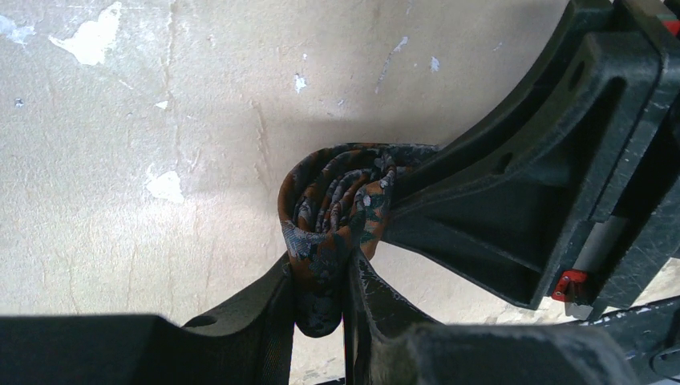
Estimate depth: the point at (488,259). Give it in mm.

approximately 148 millimeters

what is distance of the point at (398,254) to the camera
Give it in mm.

approximately 229 millimeters

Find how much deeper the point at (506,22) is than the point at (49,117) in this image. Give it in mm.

approximately 30 millimeters

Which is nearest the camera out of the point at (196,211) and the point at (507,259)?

the point at (507,259)

